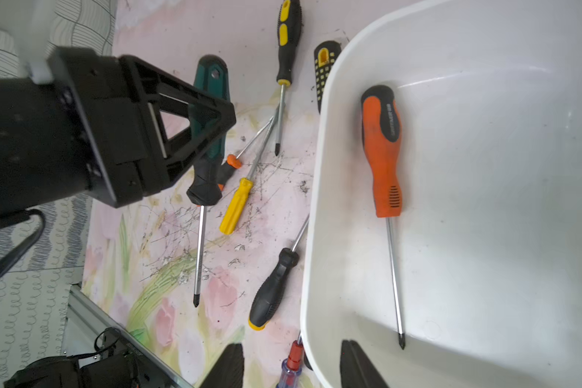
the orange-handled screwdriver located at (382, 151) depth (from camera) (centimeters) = 19.5
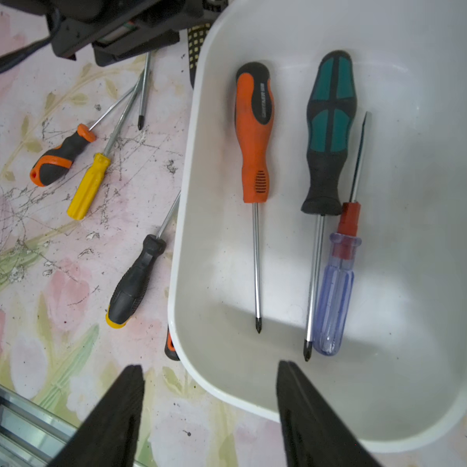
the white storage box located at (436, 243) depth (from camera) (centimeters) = 16.2
